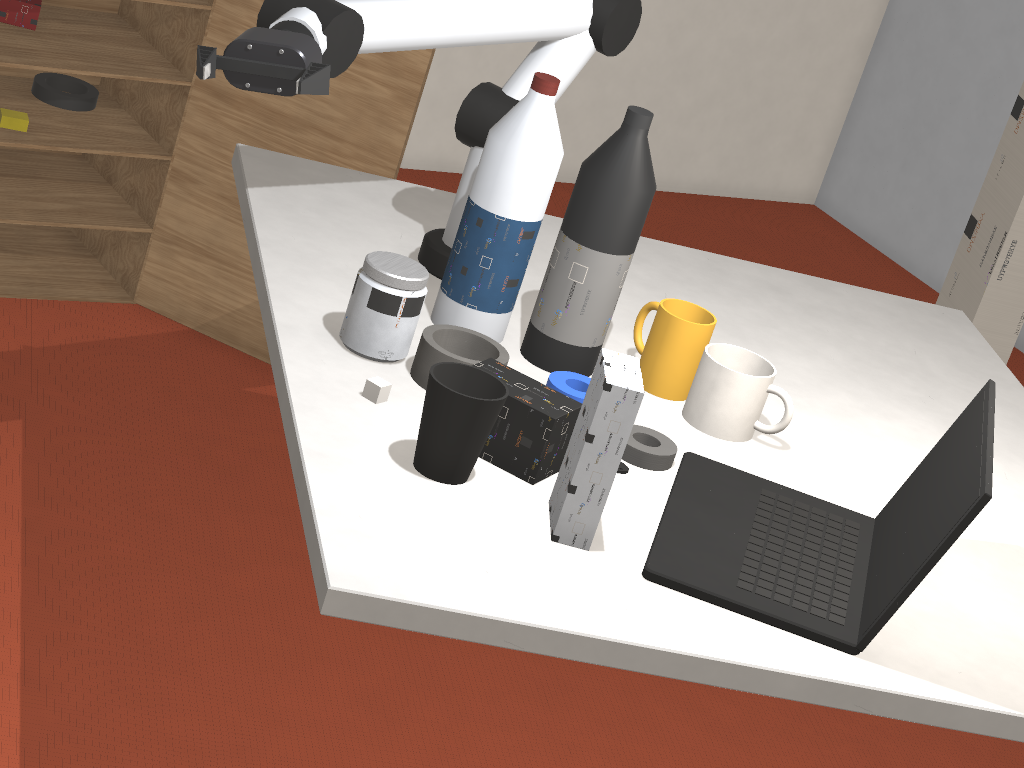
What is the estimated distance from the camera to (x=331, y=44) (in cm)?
277.7

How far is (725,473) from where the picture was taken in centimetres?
277.7

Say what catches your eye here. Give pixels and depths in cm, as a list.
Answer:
- cup (456, 420): 253.1 cm

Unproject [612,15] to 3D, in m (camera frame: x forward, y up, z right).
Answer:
(3.058, 0.437, 0.119)

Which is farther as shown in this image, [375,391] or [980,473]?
[375,391]

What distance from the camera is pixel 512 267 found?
290.6 cm

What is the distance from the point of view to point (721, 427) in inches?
113.79

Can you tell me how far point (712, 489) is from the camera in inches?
107.36

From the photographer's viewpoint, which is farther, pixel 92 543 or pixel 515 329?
pixel 92 543

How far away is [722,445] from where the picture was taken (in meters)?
2.881

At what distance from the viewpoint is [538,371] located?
9.567 feet

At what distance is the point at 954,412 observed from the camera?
3.211m

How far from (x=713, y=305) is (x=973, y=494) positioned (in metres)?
0.900

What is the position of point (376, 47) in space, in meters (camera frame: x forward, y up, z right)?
(2.851, 0.372, -0.150)

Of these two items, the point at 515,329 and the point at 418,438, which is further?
the point at 515,329

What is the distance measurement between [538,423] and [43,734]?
2.884 ft

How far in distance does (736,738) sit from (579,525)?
3.999 feet

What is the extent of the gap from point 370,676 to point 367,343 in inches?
32.96
